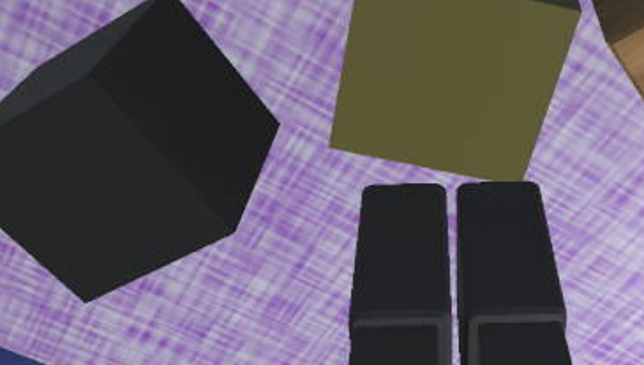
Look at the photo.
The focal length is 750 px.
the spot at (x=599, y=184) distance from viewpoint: 0.154m
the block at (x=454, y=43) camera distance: 0.107m
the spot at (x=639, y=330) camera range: 0.177m
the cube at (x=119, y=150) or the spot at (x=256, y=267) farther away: The spot at (x=256, y=267)
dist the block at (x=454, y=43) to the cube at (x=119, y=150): 0.056m
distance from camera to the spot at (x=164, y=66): 0.134m
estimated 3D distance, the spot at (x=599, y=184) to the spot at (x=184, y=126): 0.085m
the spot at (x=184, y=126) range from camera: 0.132m
